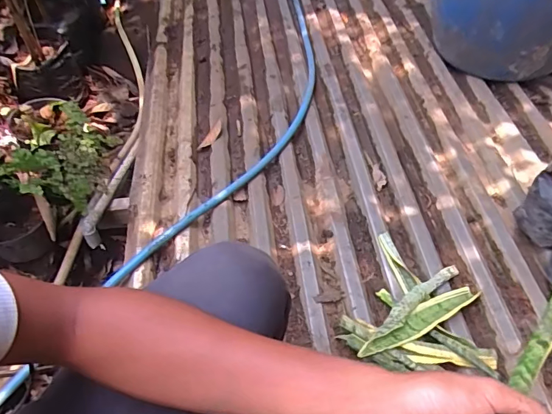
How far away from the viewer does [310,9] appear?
1.488 meters

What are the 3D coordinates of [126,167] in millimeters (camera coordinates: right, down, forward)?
(-362, -96, 1054)

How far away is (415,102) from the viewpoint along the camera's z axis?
1190 mm

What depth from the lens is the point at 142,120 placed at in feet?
3.810

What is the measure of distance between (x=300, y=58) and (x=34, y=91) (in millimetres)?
735

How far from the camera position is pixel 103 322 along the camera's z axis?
32.4 centimetres

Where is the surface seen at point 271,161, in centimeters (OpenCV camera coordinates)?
(-1.2, -10.8, 105.5)

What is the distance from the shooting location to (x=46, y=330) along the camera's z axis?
30.5 centimetres

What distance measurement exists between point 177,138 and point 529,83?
95.5cm

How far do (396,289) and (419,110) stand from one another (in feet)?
1.799

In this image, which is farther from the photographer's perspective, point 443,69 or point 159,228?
point 443,69

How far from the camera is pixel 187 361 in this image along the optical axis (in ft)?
1.044

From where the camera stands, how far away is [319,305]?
0.812m

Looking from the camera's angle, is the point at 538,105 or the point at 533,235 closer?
the point at 533,235

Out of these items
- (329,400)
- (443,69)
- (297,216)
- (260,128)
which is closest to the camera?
(329,400)

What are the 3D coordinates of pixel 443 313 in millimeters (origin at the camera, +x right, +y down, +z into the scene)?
(296, 189, 782)

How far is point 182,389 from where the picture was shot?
315mm

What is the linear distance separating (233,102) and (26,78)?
54.6 cm

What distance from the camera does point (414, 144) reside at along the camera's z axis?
1.088 metres

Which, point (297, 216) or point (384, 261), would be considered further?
point (297, 216)

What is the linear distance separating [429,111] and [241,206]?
56.2cm

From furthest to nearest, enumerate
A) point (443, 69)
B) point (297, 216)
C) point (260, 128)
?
point (443, 69), point (260, 128), point (297, 216)

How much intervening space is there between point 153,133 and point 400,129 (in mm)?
625
